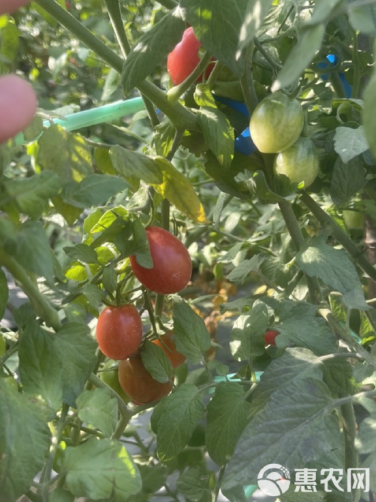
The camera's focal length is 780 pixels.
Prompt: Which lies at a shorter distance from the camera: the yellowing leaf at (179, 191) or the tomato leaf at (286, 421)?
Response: the tomato leaf

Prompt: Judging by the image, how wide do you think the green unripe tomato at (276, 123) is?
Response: approx. 3.5 cm

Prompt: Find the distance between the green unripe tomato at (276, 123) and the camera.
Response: approx. 44.0 cm

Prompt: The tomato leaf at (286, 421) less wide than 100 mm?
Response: yes

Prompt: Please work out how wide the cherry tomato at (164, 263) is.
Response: approx. 3.6 cm

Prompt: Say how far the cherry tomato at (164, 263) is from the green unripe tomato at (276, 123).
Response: approx. 10.6 cm

